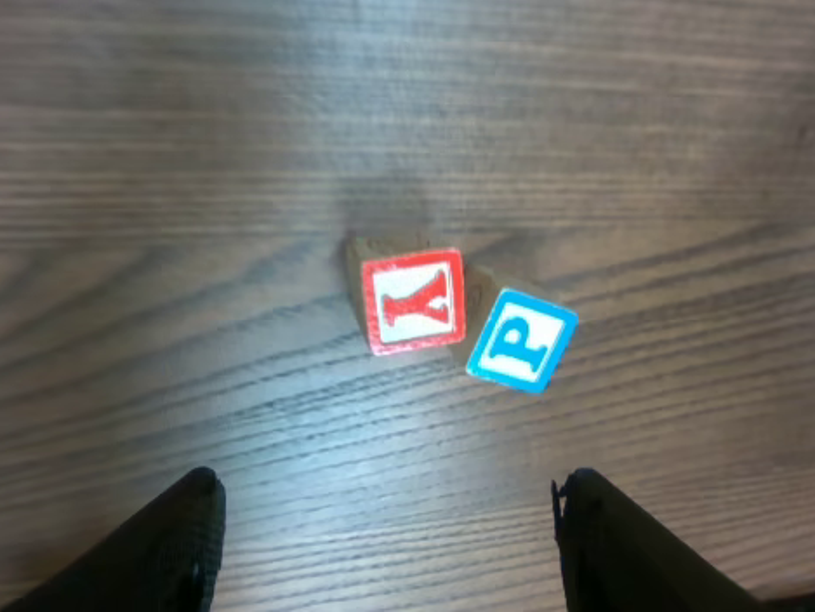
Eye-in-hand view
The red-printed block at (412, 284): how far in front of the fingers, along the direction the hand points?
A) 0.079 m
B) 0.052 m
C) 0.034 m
A

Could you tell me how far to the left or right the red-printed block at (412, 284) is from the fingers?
0.008 m right

